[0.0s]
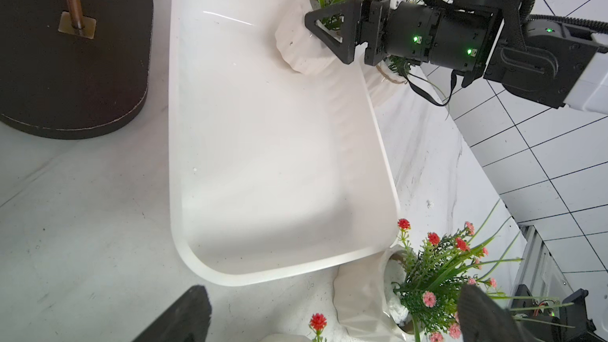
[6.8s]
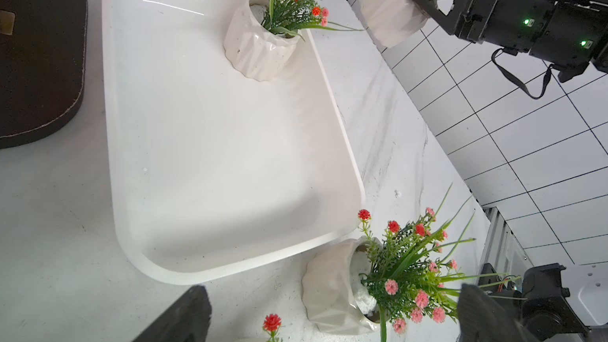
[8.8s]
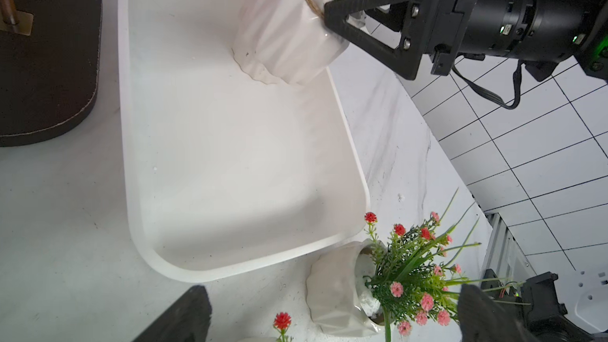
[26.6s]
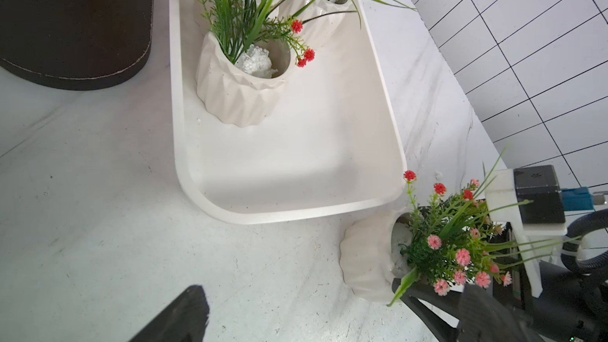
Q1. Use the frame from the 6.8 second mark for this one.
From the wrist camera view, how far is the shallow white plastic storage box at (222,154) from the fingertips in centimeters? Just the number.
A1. 26.0

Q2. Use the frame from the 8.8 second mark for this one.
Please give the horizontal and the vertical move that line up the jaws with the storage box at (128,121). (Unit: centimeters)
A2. left by 15.6, then up by 1.0

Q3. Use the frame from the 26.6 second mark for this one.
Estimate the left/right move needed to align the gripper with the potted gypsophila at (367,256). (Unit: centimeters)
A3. right by 4.3

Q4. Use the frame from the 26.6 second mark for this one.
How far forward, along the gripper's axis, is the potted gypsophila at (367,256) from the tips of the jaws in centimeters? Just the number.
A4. 13.6

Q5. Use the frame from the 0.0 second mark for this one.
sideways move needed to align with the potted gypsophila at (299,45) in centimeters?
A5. left by 3.5

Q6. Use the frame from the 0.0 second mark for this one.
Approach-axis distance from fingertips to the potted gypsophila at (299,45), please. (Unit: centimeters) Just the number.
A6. 32.0

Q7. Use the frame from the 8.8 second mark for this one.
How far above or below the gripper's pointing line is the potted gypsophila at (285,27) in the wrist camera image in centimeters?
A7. up by 7.2

